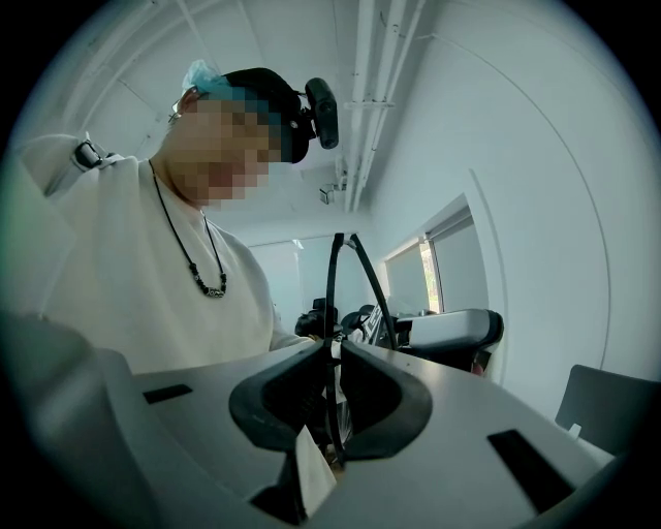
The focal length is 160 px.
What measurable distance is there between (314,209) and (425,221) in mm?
2186

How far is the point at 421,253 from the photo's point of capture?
152.9 cm

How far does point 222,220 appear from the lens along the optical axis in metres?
2.924

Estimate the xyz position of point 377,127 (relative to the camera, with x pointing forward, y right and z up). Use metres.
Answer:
(1.199, 0.442, 1.349)

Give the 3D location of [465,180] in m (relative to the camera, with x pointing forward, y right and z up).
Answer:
(0.645, 0.742, 0.473)

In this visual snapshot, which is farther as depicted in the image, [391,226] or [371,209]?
[371,209]

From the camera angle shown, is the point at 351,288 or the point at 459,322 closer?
the point at 459,322

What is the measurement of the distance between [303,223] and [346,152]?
1.478 m

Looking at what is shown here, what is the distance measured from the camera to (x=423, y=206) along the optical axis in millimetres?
1126

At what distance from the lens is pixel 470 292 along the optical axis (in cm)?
88.8

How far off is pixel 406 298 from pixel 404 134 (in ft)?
6.279

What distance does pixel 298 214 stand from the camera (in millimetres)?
2882

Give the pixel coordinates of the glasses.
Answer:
(331, 290)

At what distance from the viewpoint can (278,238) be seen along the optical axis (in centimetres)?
283.8

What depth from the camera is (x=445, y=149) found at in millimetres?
729

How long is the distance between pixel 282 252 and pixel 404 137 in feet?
8.334

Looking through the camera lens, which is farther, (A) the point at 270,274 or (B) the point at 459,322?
(A) the point at 270,274

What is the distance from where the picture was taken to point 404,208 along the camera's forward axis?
1.489 metres
